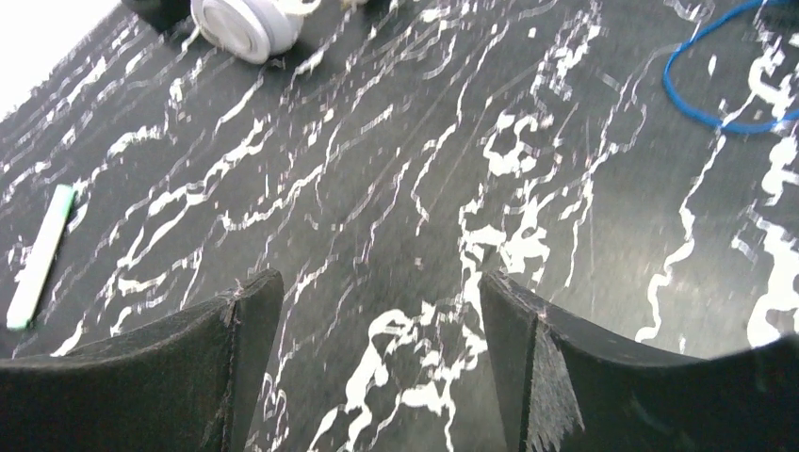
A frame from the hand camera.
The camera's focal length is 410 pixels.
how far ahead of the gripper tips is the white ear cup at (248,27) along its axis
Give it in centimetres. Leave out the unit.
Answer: 22.8
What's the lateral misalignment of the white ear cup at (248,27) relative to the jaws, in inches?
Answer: 4.0 to the left
